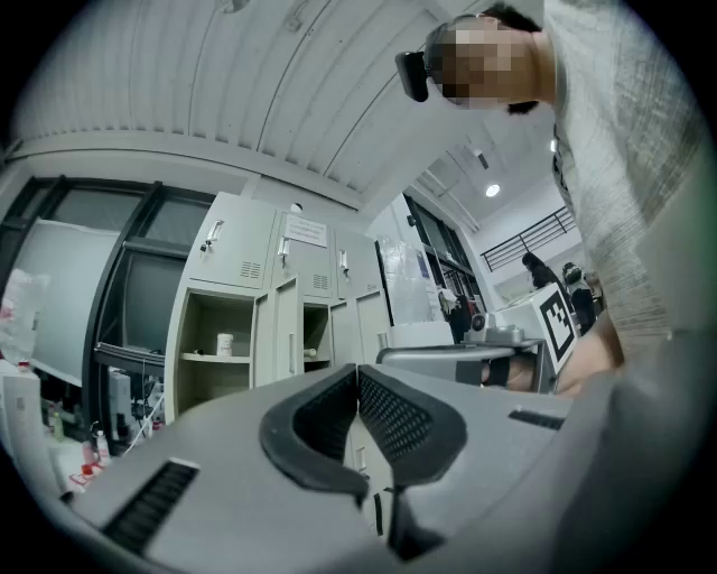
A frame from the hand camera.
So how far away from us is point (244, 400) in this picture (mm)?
62
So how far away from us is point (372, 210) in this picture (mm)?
1918
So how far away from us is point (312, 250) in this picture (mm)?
753
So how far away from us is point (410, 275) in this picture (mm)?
1193
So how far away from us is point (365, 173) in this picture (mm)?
1686
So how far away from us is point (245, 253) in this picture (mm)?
570
